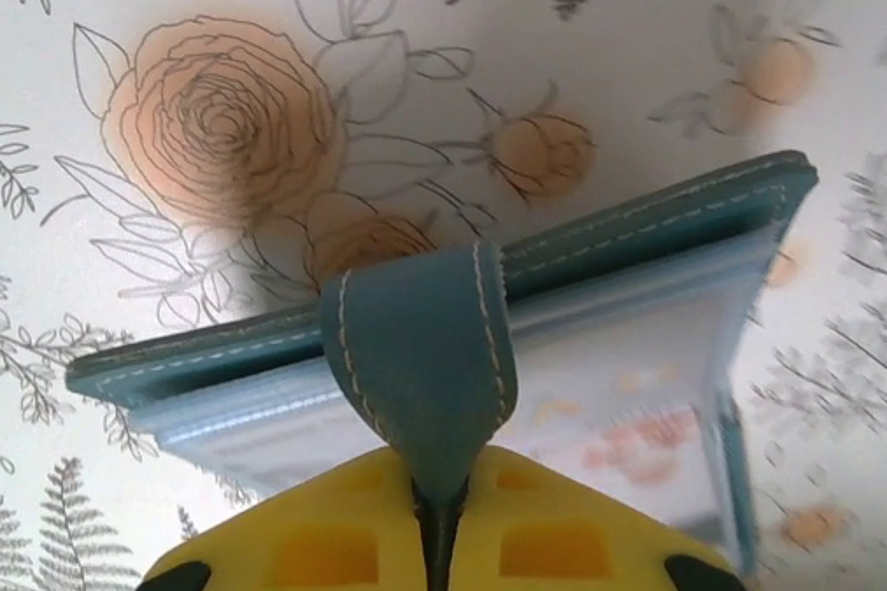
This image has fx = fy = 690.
The width of the snap strap is 21mm.
The longest side of the snap strap is approximately 30mm.
The snap strap is at a depth of 85mm.
Measured from the camera, the wallet is 96mm away.
